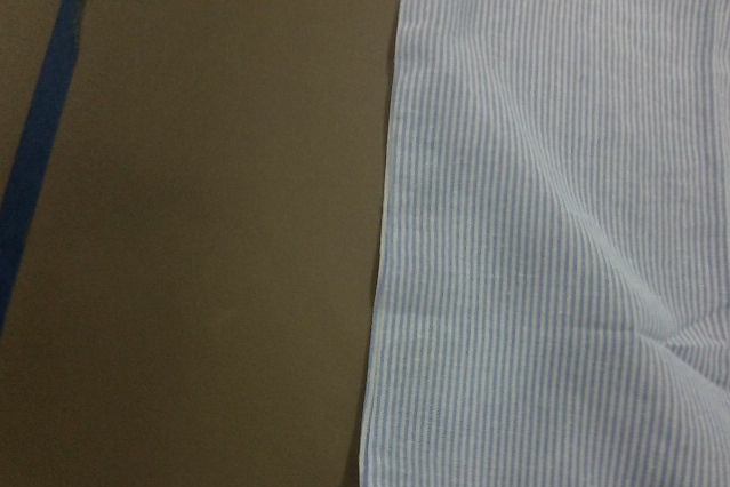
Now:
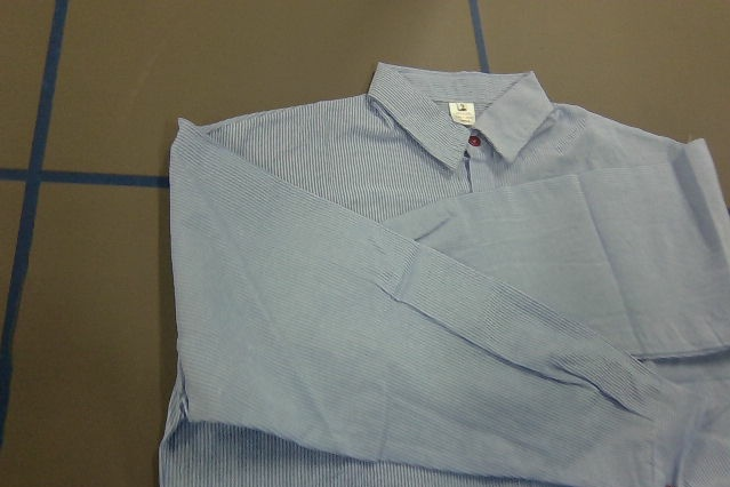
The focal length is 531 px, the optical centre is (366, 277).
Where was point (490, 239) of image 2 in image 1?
out of view
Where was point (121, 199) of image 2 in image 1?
out of view
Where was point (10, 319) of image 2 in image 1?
out of view
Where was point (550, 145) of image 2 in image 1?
out of view
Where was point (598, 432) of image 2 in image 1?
out of view
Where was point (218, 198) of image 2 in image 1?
out of view
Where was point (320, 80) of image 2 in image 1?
out of view
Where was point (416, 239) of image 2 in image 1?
out of view
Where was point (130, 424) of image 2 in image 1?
out of view
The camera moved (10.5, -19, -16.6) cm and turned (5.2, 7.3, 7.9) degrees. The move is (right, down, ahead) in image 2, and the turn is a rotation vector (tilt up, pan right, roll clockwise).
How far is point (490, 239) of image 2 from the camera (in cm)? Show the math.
In image 1: out of view, so can't triangulate
Estimated depth ≈ 47.0 cm
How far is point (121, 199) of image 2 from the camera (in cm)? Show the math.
In image 1: out of view, so can't triangulate
Estimated depth ≈ 41.5 cm
